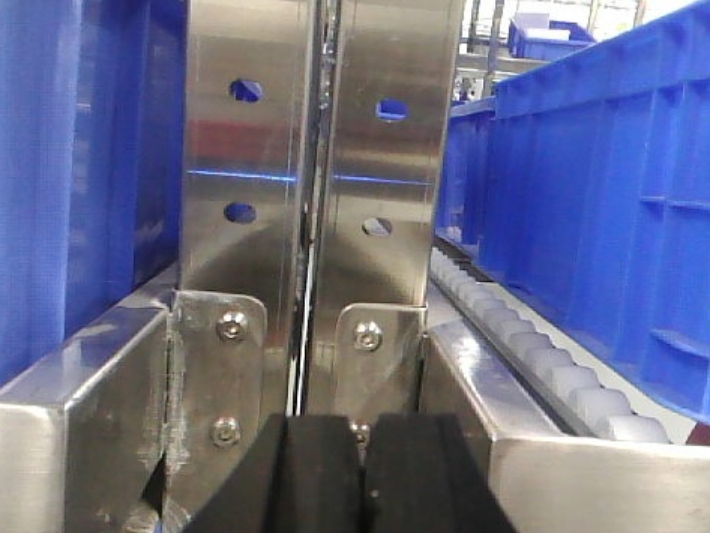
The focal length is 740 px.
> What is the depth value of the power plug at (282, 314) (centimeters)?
I'd need a view that shows the power plug, and this one doesn't.
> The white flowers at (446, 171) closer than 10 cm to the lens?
I can't find the white flowers in this picture.
